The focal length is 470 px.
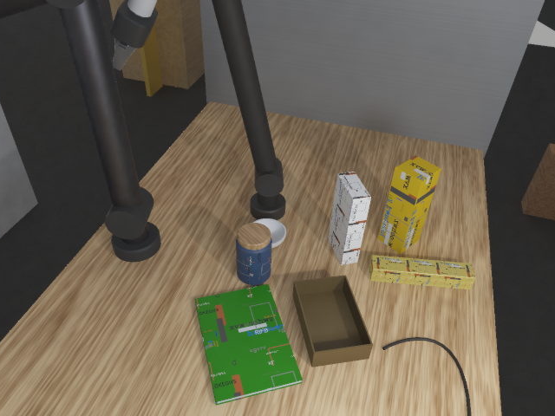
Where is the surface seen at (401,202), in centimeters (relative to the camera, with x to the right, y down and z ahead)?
(25.8, -1.2, 98.9)

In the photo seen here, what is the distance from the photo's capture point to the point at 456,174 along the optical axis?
130.0 cm

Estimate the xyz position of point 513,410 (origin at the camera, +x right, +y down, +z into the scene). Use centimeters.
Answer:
(88.2, 75.6, 176.9)

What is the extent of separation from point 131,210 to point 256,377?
40.2 cm

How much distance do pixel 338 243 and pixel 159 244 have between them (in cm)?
39.0

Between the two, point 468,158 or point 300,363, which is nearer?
point 300,363

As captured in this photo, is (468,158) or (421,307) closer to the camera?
(421,307)

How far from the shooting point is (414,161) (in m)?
0.978

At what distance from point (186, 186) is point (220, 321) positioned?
0.440 m

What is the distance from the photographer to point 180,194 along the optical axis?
1190 millimetres

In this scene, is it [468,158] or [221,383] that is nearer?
[221,383]

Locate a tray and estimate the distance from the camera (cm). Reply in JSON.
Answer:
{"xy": [330, 321], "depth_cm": 90.9}

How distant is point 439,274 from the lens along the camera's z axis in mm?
966

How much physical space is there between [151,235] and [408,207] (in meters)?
0.549

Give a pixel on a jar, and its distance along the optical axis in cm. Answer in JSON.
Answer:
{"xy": [253, 253], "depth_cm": 90.7}

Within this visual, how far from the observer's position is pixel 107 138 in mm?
832

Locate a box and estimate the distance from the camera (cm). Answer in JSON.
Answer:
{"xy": [408, 203], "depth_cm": 97.4}

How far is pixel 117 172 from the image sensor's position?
2.889 ft

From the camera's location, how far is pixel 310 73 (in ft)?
4.607

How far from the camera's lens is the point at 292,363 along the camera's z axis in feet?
2.717
